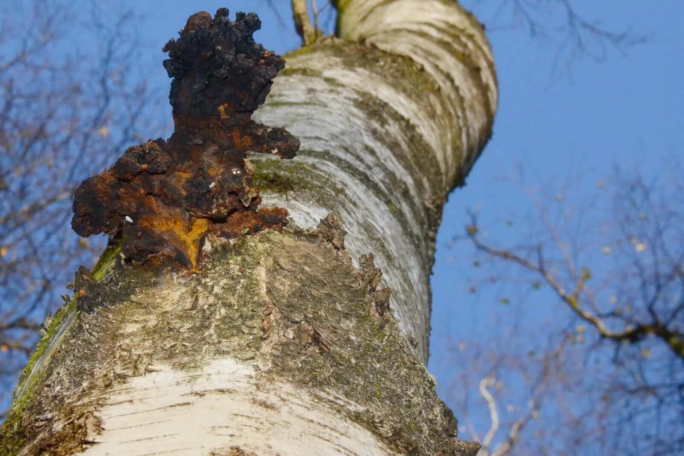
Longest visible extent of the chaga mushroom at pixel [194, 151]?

220 millimeters

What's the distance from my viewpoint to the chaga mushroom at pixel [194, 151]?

811 millimeters

